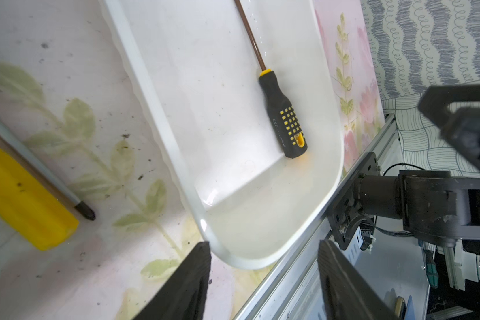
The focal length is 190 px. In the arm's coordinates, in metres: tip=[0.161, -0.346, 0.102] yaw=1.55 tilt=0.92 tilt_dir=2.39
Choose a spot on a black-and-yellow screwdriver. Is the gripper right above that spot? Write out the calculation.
Black-and-yellow screwdriver: pixel (282, 116)
Going straight down, the gripper lands at: (193, 221)
Error right in the picture ≈ 0.078 m
Error up in the picture ≈ 0.094 m
Picture right, in the arm's axes = (cos(yaw), sin(yaw)) = (cos(1.55), sin(1.55)) = (0.021, 1.000)
Picture up, in the arm's axes = (-sin(yaw), cos(yaw)) = (-1.000, 0.021)
Move = error right × picture right + error up × picture up = 0.078 × (0.021, 1.000) + 0.094 × (-1.000, 0.021) = (-0.092, 0.080) m
New position = tip + move = (0.161, -0.346) + (-0.092, 0.080) = (0.069, -0.266) m
Distance to move = √((-0.092)² + 0.080²) = 0.122 m
Lined up (within 0.02 m)? 0.122 ≥ 0.02, so no
